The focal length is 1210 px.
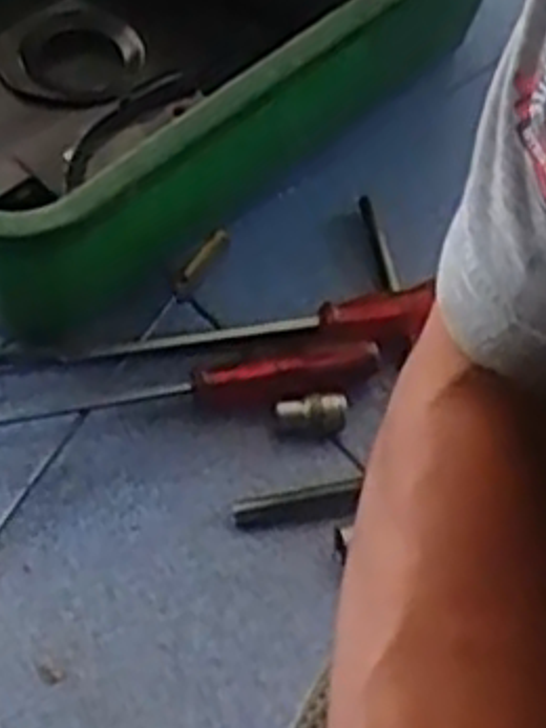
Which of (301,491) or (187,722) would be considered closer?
(187,722)

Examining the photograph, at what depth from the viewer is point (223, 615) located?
2.044ft

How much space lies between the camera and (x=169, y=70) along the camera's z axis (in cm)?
80.3

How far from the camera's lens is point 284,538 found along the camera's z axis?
64.8 cm

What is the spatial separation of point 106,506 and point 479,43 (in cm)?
45.6

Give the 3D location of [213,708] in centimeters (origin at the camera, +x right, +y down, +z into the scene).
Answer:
(-3.0, 17.0, 59.1)

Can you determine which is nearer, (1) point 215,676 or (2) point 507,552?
(2) point 507,552

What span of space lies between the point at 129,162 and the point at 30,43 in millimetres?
288

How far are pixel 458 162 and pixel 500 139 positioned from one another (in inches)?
23.04

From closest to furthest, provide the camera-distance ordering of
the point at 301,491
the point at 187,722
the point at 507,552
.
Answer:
the point at 507,552 < the point at 187,722 < the point at 301,491

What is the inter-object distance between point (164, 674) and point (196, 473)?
118 mm

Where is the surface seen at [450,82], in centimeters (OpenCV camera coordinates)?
(12.6, -20.2, 88.8)

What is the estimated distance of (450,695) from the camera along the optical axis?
33.0 cm

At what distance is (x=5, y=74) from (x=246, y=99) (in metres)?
0.237

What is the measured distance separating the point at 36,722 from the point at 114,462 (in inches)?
6.06

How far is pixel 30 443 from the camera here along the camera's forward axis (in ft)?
2.200

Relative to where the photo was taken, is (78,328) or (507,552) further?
(78,328)

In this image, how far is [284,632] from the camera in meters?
0.617

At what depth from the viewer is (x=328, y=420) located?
0.682m

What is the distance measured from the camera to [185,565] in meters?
0.638

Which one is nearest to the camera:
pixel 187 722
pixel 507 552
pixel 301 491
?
pixel 507 552

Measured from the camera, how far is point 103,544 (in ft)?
2.104

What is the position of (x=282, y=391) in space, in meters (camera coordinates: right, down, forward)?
(0.005, 0.016, 0.685)
